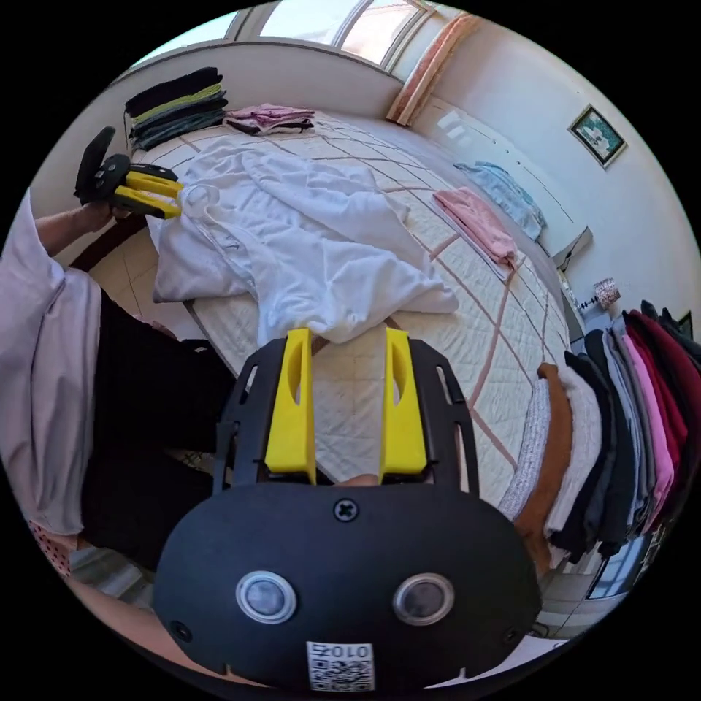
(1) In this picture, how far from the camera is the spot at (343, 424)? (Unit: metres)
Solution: 0.211
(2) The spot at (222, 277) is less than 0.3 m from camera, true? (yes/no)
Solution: Yes
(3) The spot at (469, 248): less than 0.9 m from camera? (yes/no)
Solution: Yes
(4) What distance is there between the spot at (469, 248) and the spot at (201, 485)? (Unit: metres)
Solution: 0.712
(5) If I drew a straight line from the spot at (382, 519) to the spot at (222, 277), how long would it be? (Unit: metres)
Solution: 0.277
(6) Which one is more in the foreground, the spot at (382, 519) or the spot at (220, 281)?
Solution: spot at (382, 519)
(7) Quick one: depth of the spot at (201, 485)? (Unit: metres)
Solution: 0.213
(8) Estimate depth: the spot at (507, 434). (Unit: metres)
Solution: 0.255
